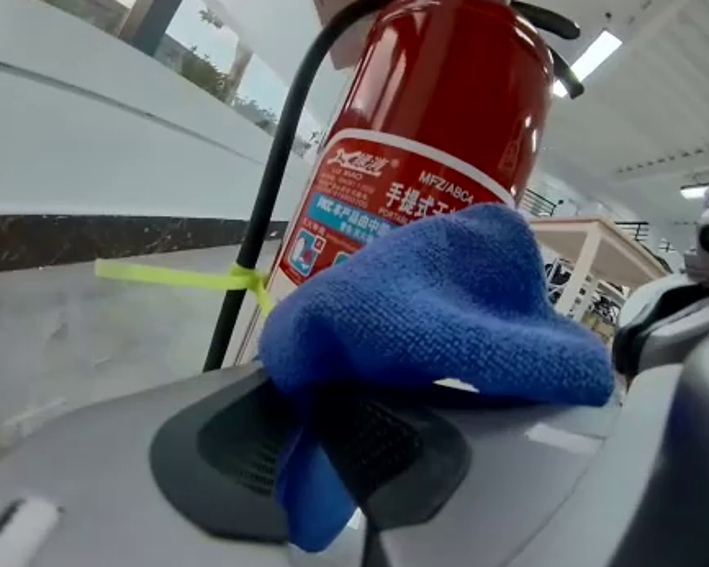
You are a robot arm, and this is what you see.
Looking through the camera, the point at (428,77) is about 10.2 centimeters away.
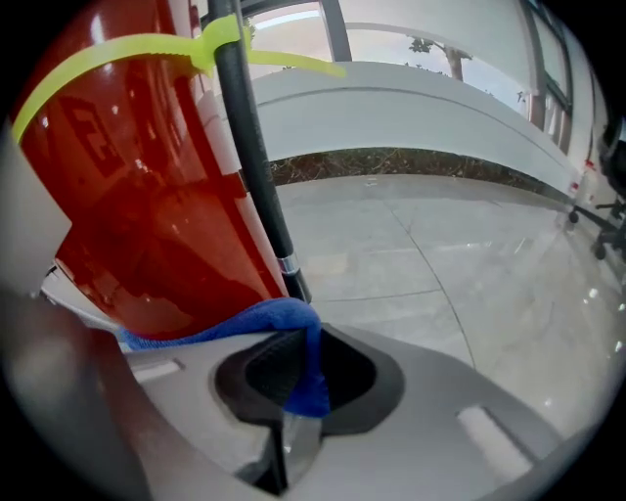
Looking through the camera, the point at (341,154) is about 43.7 centimeters away.
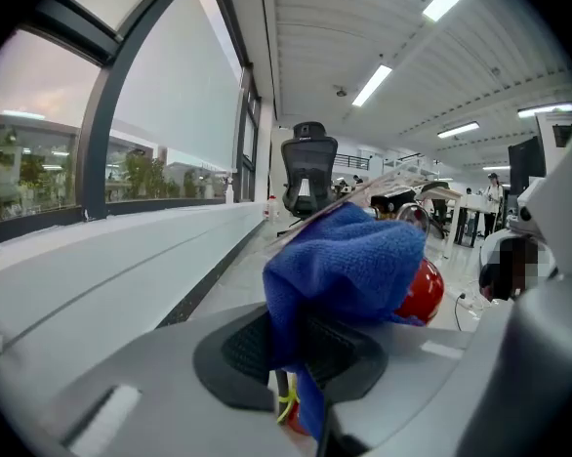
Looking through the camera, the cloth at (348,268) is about 7.2 centimeters away.
